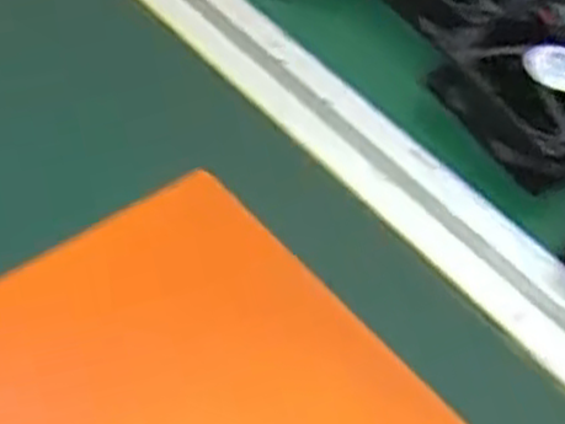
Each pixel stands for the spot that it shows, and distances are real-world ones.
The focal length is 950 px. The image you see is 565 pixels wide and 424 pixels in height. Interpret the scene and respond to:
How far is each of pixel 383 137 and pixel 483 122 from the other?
4.5cm

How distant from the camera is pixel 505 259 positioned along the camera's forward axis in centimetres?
39.2

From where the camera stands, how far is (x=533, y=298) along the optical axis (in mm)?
380

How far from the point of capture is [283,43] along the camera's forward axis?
0.45 meters

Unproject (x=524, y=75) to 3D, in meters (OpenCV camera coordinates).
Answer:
(0.105, -0.059, 0.433)

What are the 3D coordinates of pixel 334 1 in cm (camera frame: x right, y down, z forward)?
(2.6, -10.8, 50.6)

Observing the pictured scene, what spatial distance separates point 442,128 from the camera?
468 millimetres

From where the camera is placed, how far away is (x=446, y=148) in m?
0.47

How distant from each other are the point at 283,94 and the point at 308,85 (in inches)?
0.47

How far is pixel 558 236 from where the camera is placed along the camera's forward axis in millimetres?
421

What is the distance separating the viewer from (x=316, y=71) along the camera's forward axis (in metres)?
0.46

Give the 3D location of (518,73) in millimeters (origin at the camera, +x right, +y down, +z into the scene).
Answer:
(103, -60, 437)

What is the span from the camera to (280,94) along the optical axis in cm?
44.0

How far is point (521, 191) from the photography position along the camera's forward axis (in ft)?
1.39
